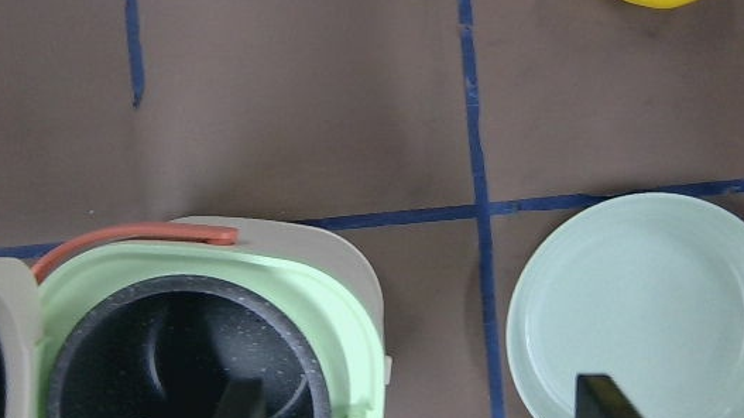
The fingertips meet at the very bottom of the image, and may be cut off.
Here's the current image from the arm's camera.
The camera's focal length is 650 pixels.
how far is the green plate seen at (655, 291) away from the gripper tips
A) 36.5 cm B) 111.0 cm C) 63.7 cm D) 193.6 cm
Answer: A) 36.5 cm
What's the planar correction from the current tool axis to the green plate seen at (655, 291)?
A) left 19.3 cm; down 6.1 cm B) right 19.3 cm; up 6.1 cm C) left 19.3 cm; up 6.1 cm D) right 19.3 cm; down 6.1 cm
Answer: D) right 19.3 cm; down 6.1 cm
